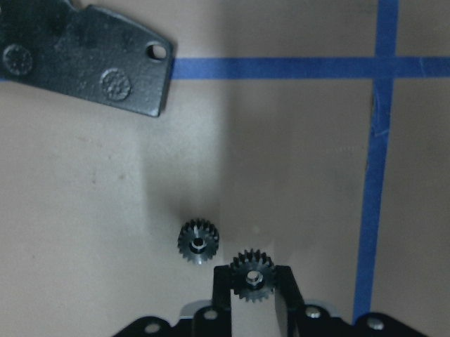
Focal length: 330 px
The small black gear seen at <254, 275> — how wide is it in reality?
Maybe 1.9 centimetres.
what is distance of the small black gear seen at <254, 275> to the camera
Its depth is about 15.4 centimetres.
